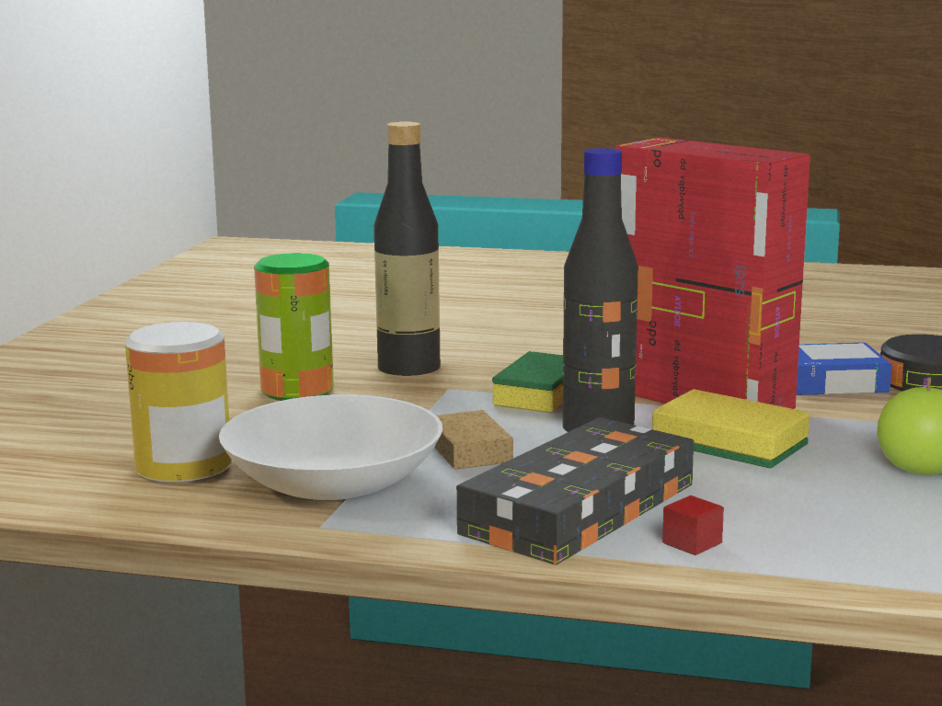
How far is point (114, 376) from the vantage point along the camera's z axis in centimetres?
136.3

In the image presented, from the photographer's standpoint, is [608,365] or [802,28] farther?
[802,28]

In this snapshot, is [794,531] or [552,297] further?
[552,297]

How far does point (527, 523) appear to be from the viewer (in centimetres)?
95.9

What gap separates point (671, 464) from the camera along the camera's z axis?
1.053 meters

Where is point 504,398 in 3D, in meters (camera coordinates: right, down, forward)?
(0.029, 0.040, 1.259)

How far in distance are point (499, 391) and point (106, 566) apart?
38.9cm

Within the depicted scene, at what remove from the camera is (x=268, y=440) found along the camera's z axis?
1.131 metres

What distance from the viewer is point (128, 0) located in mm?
1689

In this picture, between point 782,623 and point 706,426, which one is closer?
point 782,623

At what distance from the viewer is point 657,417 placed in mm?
1167

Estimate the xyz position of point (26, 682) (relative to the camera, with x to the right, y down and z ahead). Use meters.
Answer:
(-0.477, 0.354, 1.554)

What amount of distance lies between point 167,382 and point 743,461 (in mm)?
445

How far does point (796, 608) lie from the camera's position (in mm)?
903

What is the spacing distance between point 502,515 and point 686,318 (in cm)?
33.7

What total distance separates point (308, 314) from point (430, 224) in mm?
148

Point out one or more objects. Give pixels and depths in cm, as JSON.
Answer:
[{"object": "bottle", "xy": [407, 263], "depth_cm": 132.5}, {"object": "can", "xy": [178, 402], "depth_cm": 107.6}]

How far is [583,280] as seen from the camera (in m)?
1.152
